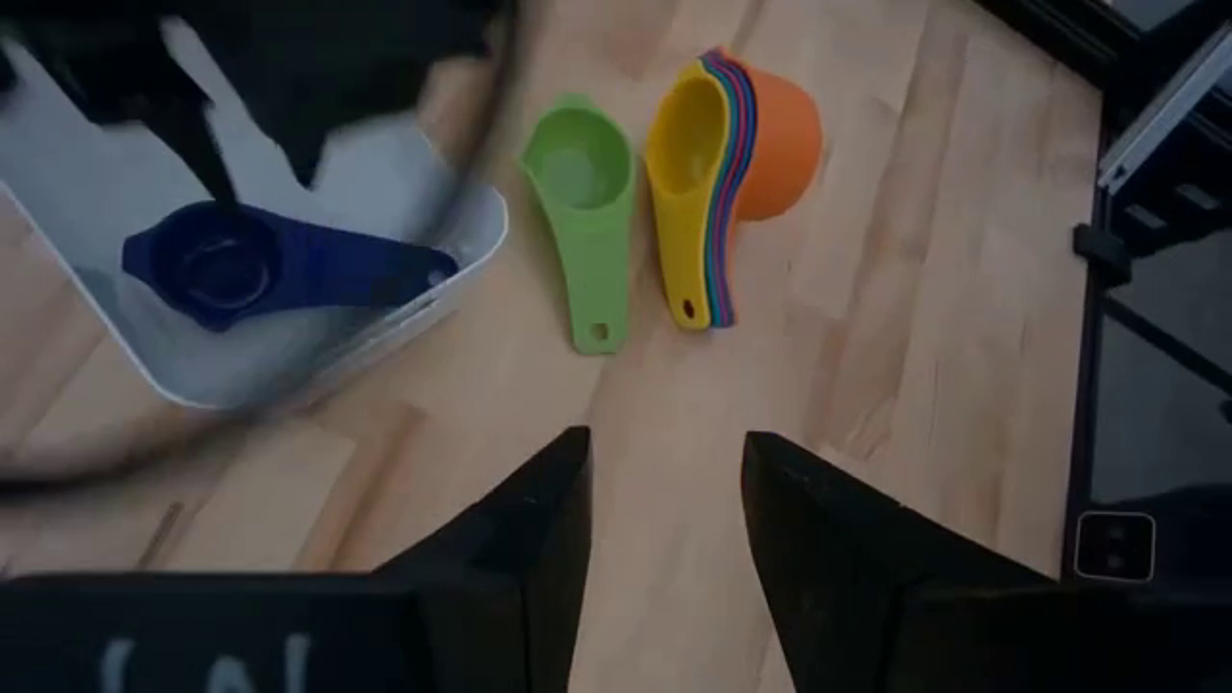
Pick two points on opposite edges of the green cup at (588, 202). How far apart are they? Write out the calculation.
Physical size ≈ 12.6 cm
Edge pixels: (560, 102), (626, 335)
Apparent size = sqrt((626 - 560)^2 + (335 - 102)^2) = 242 px
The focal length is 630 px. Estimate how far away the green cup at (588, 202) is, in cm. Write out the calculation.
Distance from the camera = focal length * physical size / apparent size = 630 * 12.6 / 242 = 32.8 cm
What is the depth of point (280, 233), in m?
0.266
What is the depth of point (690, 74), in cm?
32.5
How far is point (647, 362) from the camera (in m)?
0.342
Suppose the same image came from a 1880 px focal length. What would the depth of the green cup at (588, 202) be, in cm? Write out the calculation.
Distance from the camera = focal length * physical size / apparent size = 1880 * 12.6 / 242 = 97.9 cm
